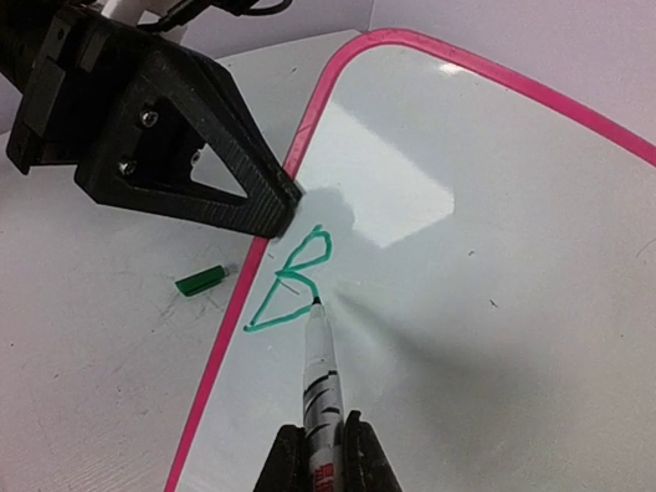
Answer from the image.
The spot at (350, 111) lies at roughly 14 cm from the camera.
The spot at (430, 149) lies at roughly 13 cm from the camera.
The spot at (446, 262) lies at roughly 13 cm from the camera.
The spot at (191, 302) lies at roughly 34 cm from the camera.
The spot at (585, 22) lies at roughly 44 cm from the camera.
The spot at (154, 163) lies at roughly 16 cm from the camera.
